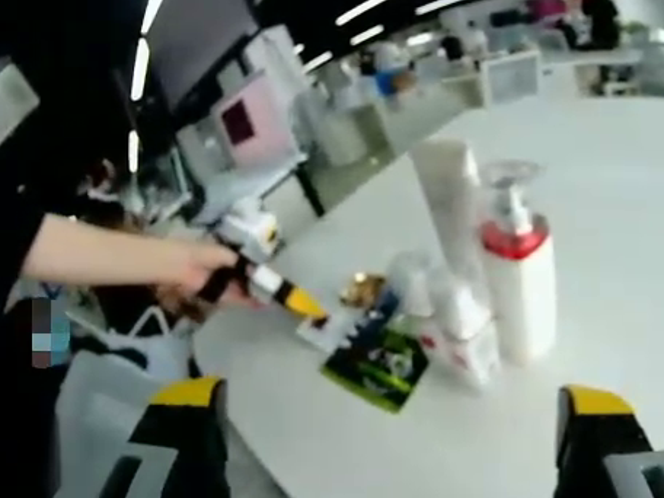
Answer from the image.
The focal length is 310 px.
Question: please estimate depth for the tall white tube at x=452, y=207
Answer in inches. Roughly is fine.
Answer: 8 in

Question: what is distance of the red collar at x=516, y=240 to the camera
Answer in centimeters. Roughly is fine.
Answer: 16 cm

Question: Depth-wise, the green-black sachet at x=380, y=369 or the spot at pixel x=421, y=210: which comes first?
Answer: the green-black sachet at x=380, y=369

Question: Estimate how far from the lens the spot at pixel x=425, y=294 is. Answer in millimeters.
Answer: 195 mm

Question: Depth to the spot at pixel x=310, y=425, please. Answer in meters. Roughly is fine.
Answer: 0.27 m

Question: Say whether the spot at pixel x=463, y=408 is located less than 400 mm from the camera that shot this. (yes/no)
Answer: yes

